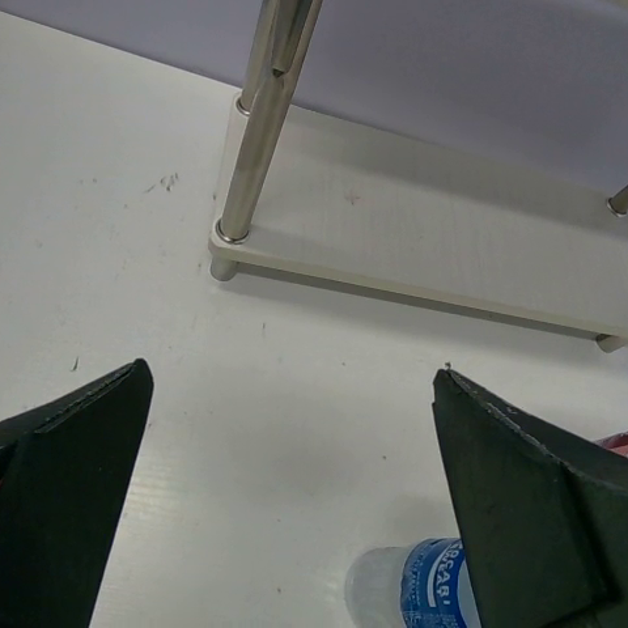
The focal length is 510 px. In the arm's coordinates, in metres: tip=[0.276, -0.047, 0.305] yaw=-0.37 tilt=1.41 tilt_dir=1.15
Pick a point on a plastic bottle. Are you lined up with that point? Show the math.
Plastic bottle: pixel (398, 588)
Going straight down, the gripper lands at: (186, 519)
Error right in the picture: about 0.133 m
Error up in the picture: about -0.046 m
Picture right, in the arm's axes = (cos(yaw), sin(yaw)) = (cos(-0.37), sin(-0.37)) = (0.932, -0.362)
Picture up, in the arm's axes = (-sin(yaw), cos(yaw)) = (0.362, 0.932)
Move = error right * picture right + error up * picture up = 0.133 * (0.932, -0.362) + (-0.046) * (0.362, 0.932) = (0.107, -0.091) m
New position = tip + move = (0.276, -0.047) + (0.107, -0.091) = (0.383, -0.138) m
Length of the move = sqrt(0.107^2 + (-0.091)^2) = 0.140 m
Lined up (within 0.02 m)? 0.140 >= 0.02, so no
